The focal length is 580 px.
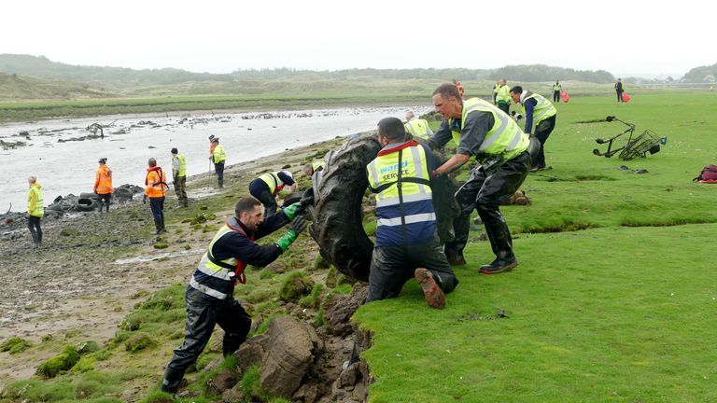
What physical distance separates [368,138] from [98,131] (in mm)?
68677

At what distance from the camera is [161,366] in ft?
33.6

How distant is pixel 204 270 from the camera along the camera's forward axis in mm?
8328

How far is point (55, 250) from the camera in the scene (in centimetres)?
2075

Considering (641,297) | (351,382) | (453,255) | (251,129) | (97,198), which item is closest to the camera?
(351,382)

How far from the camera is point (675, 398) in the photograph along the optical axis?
559 centimetres

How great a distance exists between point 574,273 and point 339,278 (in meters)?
4.31

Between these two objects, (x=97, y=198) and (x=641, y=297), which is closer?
(x=641, y=297)

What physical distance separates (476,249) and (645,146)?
15289mm

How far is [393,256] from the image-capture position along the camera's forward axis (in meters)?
7.85

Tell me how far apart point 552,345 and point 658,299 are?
2443 millimetres

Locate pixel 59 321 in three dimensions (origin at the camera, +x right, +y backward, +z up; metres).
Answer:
(-7.00, -13.47, -2.81)

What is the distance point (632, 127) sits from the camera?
2297 centimetres

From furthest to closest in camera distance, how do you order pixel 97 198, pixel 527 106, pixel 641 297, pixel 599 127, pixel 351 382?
1. pixel 599 127
2. pixel 97 198
3. pixel 527 106
4. pixel 641 297
5. pixel 351 382

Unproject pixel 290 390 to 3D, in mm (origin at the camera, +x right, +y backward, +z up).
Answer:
(-866, -7371, -2420)

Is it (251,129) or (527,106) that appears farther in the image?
(251,129)

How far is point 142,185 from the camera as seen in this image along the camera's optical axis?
3447cm

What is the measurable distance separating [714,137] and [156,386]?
28.9 metres

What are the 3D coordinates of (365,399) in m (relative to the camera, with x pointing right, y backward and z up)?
(0.08, -6.31, -2.17)

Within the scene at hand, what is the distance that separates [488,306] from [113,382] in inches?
248

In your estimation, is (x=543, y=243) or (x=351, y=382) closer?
(x=351, y=382)

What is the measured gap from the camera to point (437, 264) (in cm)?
804

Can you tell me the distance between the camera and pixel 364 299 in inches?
352
